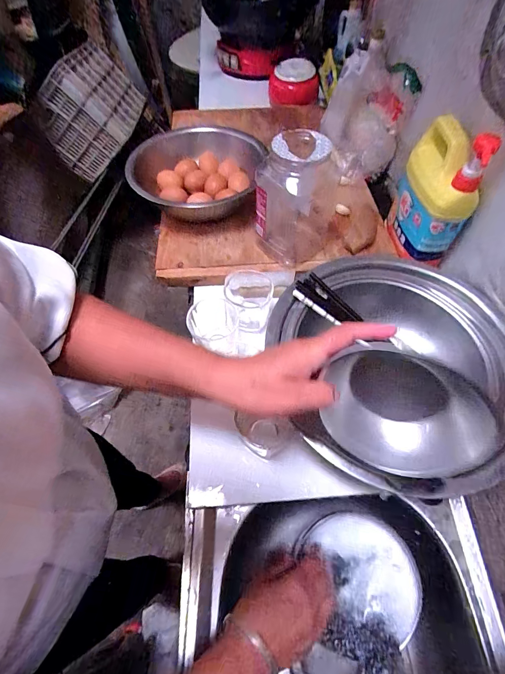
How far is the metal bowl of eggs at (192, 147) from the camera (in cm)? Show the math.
Endpoints: (126, 163), (263, 162)
Real span ~ 26.7 cm
Span in the image = sqrt((263 - 126)**2 + (163 - 162)**2) = 137 px
Focal length ~ 320 px
Depth = focal length * real span / span in the image = 320 * 26.7 / 137 = 62.4 cm
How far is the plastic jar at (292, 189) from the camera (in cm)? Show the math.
Endpoints: (311, 129), (283, 265)
Real span ~ 22.0 cm
Span in the image = sqrt((311 - 283)**2 + (265 - 129)**2) = 139 px
Depth = focal length * real span / span in the image = 320 * 22.0 / 139 = 50.6 cm
